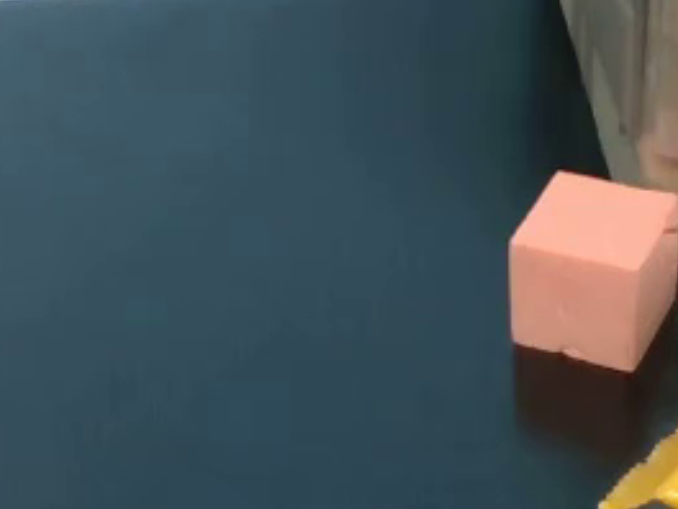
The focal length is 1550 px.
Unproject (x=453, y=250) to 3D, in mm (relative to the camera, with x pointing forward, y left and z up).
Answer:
(474, -35, 1)

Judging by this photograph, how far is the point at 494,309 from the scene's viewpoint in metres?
0.449

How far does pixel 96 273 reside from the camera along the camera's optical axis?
481mm

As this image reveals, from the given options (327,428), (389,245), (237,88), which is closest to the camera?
(327,428)

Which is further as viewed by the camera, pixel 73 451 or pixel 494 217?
pixel 494 217

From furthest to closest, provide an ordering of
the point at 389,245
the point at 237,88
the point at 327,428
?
the point at 237,88 → the point at 389,245 → the point at 327,428

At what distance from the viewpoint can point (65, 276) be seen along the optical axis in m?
0.482

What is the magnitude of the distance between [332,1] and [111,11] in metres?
0.087

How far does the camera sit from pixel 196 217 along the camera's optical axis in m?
0.501

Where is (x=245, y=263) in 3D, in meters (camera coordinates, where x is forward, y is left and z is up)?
(0.479, 0.029, -0.003)

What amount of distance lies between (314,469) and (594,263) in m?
0.092

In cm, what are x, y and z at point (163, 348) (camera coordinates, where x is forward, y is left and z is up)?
(44.9, 5.1, -2.7)

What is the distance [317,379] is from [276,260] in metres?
0.058

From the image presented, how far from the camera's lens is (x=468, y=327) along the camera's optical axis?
44.4 cm

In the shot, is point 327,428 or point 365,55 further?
point 365,55

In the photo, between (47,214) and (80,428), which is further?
(47,214)

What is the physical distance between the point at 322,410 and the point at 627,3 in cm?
13.8

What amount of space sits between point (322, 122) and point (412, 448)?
0.557 feet

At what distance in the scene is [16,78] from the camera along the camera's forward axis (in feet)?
1.918

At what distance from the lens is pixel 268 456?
1.338ft

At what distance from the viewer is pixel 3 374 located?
446 millimetres

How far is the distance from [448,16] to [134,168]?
14.1cm

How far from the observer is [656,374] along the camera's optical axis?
420 mm
